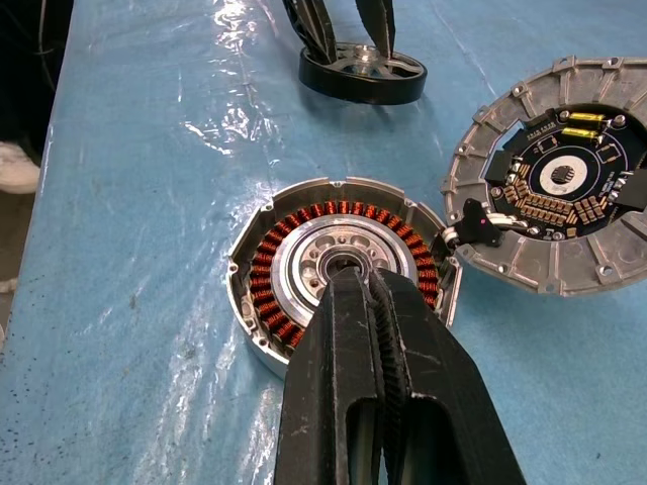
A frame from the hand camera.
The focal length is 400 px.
Q: depth of the spot at (312,127)
No need to be exact.
A: Around 10 in
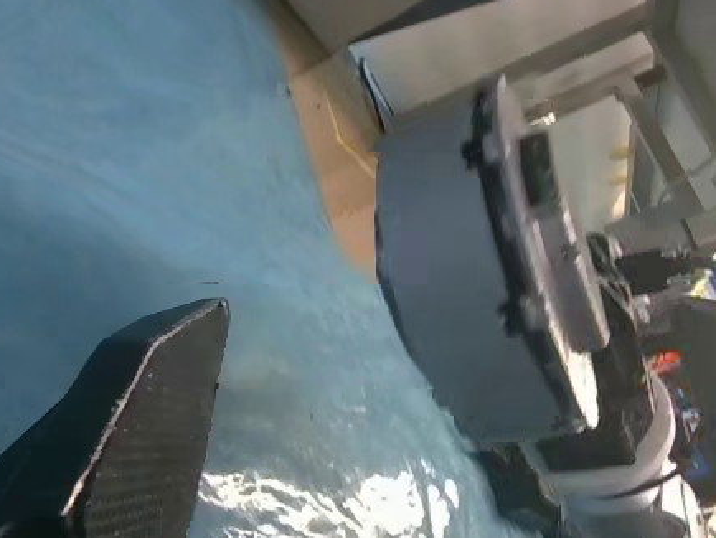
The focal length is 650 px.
Q: depth of the spot at (475,484)
No need to be exact.
A: Around 22 in
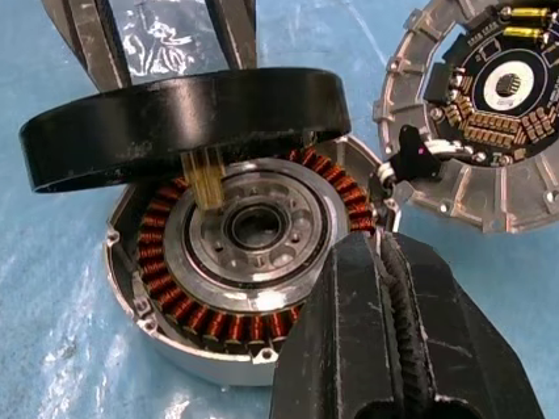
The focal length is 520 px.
Q: depth of the spot at (135,146)
No need to be exact.
A: Around 4 in
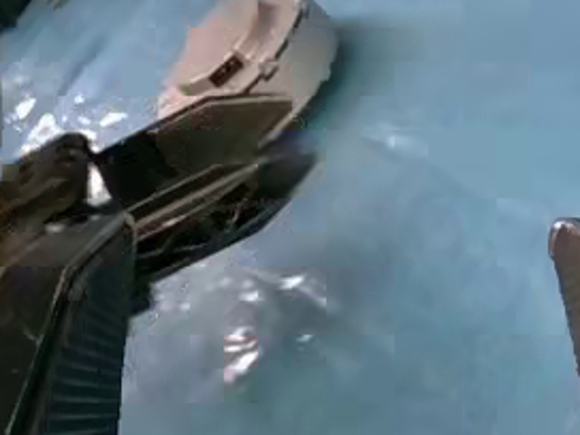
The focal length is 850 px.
Q: depth of the spot at (444,86)
No need to be exact.
A: Around 12 in
